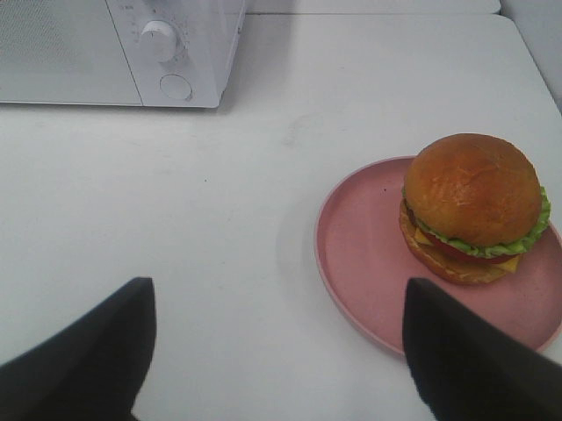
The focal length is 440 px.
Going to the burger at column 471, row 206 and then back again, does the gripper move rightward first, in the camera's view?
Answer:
Yes.
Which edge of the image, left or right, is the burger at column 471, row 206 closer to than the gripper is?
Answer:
Right.
